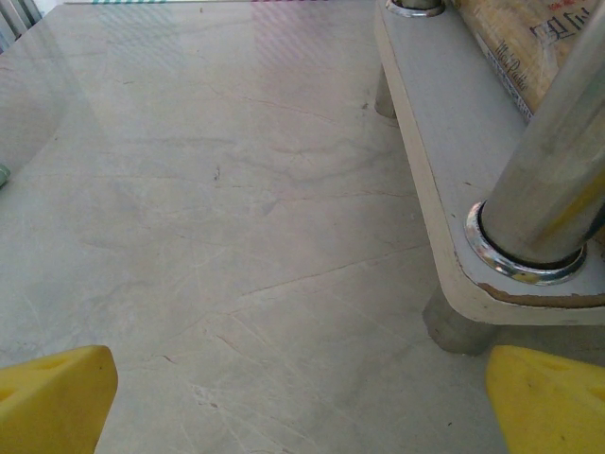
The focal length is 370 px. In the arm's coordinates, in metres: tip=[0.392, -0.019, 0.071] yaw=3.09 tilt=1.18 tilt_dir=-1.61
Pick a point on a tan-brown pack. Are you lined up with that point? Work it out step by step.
Tan-brown pack: pixel (529, 47)
Spot straight below the gripper: (301, 425)
Gap right in the picture ≈ 0.083 m
Gap up in the picture ≈ 0.100 m
Picture right, in the arm's axes = (cos(yaw), sin(yaw)) = (cos(3.09), sin(3.09)) = (-0.999, 0.052)
Picture up, in the arm's axes = (-sin(yaw), cos(yaw)) = (-0.052, -0.999)
Move = gap right × picture right + gap up × picture up = 0.083 × (-0.999, 0.052) + 0.100 × (-0.052, -0.999) = (-0.088, -0.096) m
Target = tip + move = (0.392, -0.019) + (-0.088, -0.096) = (0.304, -0.115) m
Length of the move = √((-0.088)² + (-0.096)²) = 0.130 m
Lined up (within 0.02 m)? 0.130 ≥ 0.02, so no
